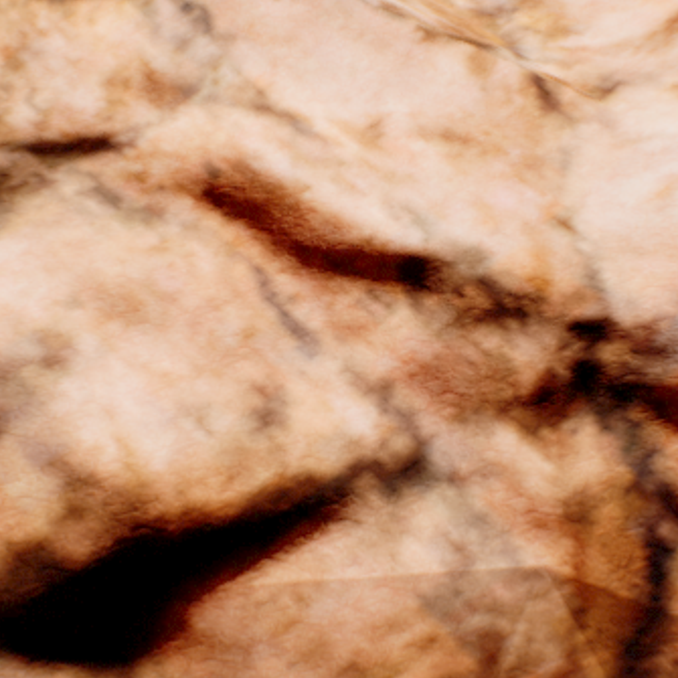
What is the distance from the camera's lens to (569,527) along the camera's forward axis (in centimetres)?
327

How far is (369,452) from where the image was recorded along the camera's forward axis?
3.52 m

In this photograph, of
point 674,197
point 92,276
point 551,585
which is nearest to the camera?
point 551,585

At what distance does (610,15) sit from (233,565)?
4.51 metres

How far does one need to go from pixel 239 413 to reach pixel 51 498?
0.98 meters

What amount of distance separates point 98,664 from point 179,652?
0.37 metres

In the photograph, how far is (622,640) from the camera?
10.6ft

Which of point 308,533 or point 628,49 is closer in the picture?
point 308,533

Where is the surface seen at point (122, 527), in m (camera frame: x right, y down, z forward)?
(-1.03, 0.89, 3.27)

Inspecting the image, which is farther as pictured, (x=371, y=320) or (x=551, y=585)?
(x=371, y=320)

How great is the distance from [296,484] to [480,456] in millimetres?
987

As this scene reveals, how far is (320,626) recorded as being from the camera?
10.7ft

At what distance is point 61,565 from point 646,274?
335 centimetres

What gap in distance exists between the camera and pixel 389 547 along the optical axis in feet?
10.8

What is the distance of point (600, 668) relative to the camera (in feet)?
10.9

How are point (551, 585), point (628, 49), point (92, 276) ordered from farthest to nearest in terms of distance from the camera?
point (628, 49), point (92, 276), point (551, 585)

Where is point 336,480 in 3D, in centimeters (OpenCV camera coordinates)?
(0, 73, 344)

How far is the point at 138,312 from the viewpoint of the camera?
12.8 feet

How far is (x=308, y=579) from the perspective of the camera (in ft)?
10.5

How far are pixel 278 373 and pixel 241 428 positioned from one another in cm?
38

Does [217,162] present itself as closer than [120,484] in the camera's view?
No

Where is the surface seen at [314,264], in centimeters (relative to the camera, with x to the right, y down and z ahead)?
(-14, -47, 400)

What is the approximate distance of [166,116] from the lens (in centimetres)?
453
